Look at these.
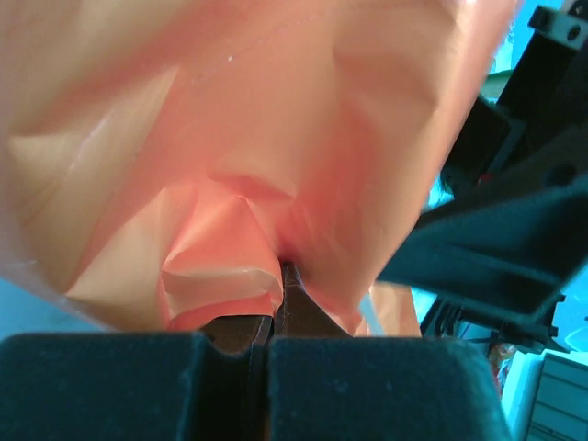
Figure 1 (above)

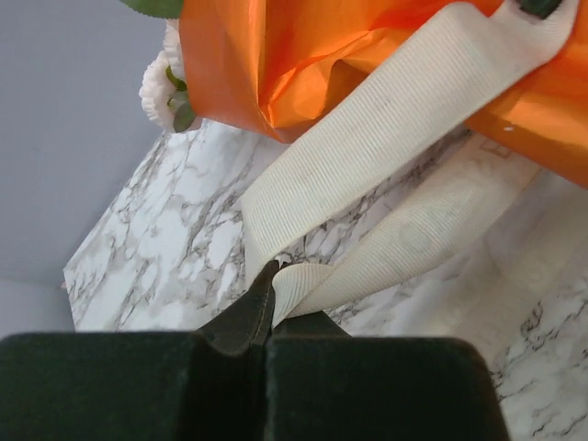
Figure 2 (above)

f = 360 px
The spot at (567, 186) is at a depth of 9 in.
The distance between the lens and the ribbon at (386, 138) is 4 in.
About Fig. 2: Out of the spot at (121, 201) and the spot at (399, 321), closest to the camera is the spot at (399, 321).
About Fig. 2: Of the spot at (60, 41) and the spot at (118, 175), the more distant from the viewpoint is the spot at (118, 175).
